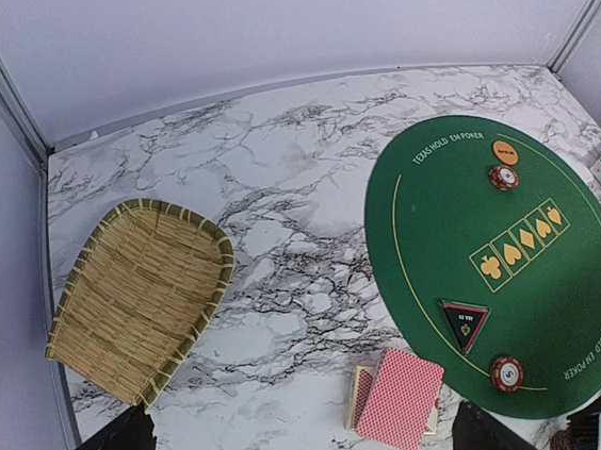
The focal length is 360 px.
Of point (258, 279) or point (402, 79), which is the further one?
point (402, 79)

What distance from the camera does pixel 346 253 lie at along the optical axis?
41.0 cm

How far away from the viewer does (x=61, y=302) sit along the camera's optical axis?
0.316m

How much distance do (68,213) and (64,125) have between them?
0.501 feet

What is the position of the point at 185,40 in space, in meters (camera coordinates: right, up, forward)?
(-0.155, 0.253, 0.432)

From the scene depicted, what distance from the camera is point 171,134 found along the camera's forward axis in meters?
0.477

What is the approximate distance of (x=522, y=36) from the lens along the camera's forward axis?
64.7cm

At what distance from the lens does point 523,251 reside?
43.2 centimetres

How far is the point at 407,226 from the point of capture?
434 millimetres

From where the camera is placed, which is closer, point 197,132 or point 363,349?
point 363,349

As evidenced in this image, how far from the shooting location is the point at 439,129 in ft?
1.747

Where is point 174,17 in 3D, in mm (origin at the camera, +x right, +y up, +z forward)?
(-161, 270, 394)

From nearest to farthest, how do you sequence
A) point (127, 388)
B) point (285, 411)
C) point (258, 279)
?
point (127, 388) < point (285, 411) < point (258, 279)

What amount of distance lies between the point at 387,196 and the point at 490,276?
0.169m

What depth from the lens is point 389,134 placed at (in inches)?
20.22

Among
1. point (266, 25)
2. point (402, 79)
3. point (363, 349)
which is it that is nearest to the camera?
point (363, 349)

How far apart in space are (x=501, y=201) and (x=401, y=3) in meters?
0.352

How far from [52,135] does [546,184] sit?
0.794 meters

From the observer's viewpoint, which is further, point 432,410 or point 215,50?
point 215,50

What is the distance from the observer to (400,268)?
404 mm

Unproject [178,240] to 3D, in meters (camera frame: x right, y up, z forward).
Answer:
(-0.134, -0.017, 0.380)

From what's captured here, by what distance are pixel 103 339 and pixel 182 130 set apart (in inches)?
11.94

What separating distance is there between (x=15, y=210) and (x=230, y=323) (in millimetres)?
311
